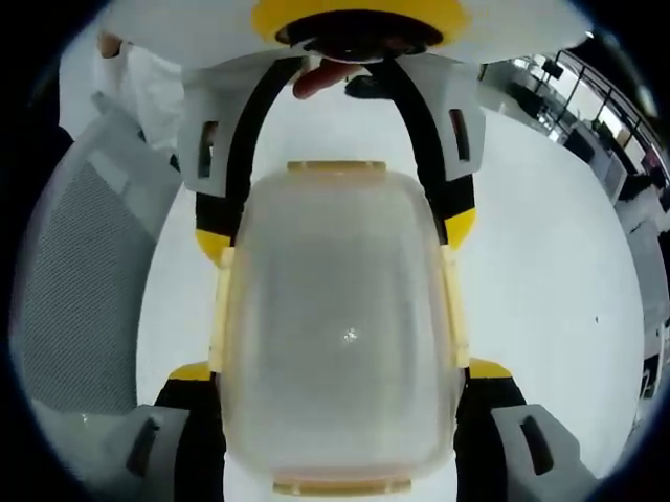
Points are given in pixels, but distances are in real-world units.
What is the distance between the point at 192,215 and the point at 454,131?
0.801 ft

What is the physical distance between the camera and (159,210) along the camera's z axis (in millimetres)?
202

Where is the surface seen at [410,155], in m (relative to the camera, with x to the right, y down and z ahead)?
(0.088, -0.124, 0.240)

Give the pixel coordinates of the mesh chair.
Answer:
(79, 282)

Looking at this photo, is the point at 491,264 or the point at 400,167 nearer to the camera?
the point at 491,264

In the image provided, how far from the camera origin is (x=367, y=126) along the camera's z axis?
0.265 m

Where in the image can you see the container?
(339, 336)

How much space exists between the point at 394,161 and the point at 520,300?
0.678 feet

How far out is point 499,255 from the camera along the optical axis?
0.184m

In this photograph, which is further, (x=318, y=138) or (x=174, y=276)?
(x=318, y=138)

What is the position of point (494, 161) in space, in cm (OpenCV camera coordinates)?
(23.8, -14.5, 25.3)

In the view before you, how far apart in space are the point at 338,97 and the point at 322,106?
4.4 cm

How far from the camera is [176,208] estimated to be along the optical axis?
0.205 meters

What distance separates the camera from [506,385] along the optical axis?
7.5 centimetres

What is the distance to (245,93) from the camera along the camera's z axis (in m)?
0.054

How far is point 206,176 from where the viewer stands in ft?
0.255

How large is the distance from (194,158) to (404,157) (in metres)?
0.231

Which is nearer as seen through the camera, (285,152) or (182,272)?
(182,272)

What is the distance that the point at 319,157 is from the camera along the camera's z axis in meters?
0.233
